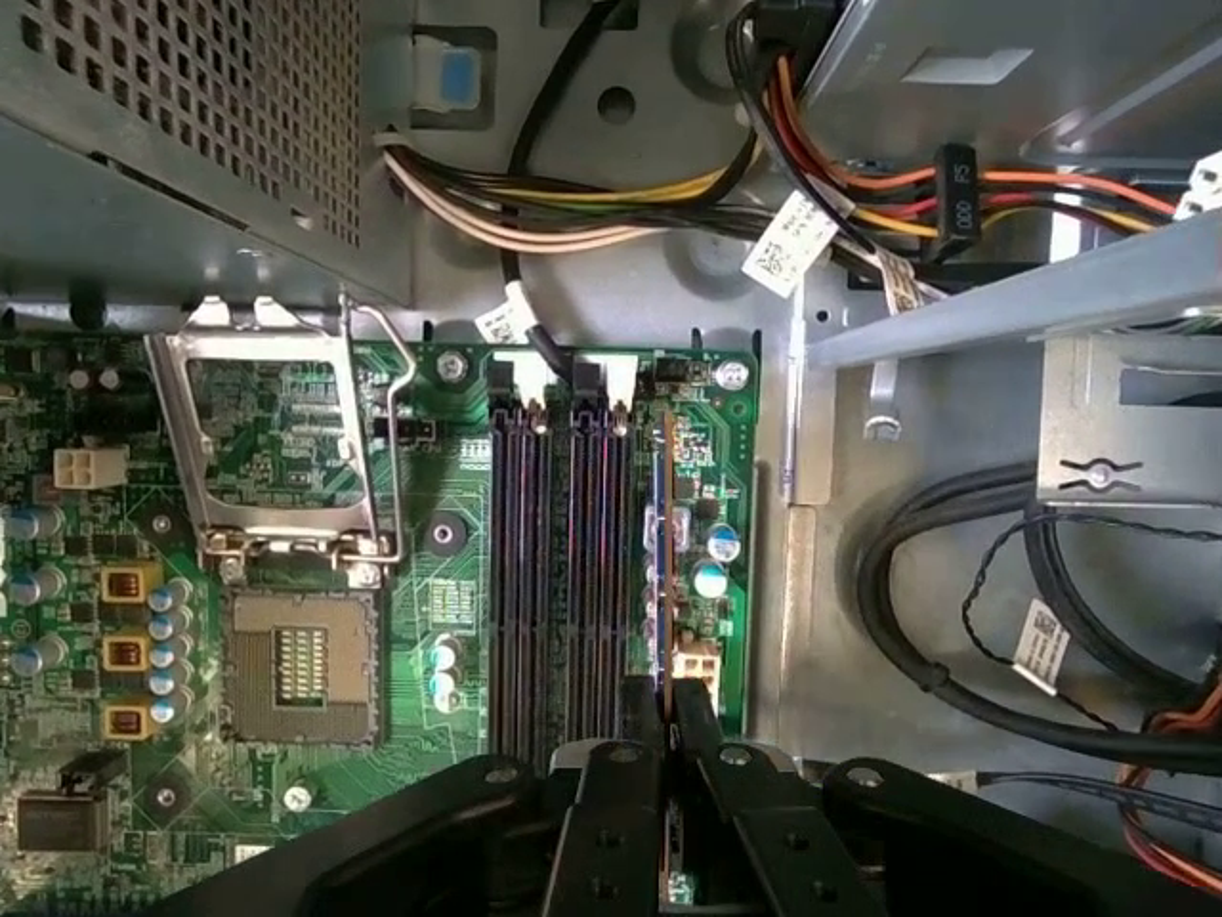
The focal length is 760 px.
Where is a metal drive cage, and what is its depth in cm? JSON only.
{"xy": [1070, 287], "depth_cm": 8.1}
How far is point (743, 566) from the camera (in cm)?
19.7
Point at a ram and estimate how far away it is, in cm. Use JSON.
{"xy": [659, 554], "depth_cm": 19.1}
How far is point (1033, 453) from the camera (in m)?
0.207
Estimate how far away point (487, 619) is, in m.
0.193
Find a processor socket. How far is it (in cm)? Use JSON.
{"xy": [296, 660], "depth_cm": 19.9}
